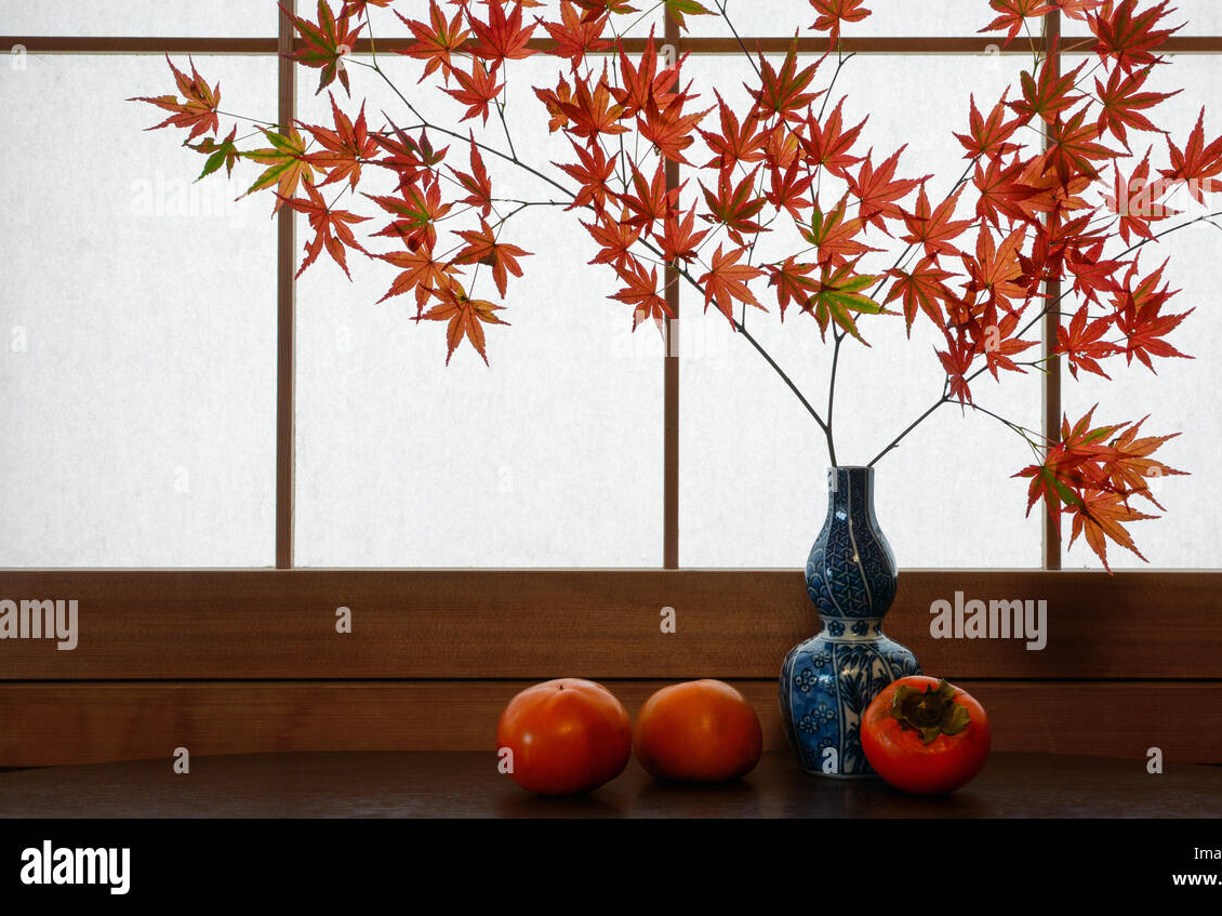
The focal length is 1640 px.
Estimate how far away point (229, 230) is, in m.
1.181
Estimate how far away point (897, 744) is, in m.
0.887
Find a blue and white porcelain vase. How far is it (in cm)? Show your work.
Location: (846, 634)
Edges: (825, 774), (862, 467)
Span in the image = √((862 − 825)² + (774 − 467)²) = 309 px
Physical span ≈ 17.9 cm
Depth = focal length × physical span ÷ span in the image = 1640 × 17.9 ÷ 309 = 95.0 cm
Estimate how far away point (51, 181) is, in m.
1.179
